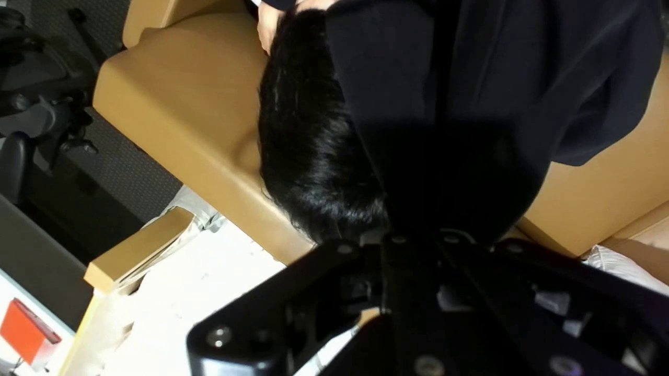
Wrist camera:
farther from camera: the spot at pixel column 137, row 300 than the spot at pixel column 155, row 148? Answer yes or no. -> yes
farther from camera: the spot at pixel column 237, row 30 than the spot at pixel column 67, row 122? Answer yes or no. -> no
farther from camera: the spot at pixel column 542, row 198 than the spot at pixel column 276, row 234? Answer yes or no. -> yes
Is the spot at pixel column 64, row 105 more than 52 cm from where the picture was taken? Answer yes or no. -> yes
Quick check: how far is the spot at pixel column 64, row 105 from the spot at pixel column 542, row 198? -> 144.1 cm
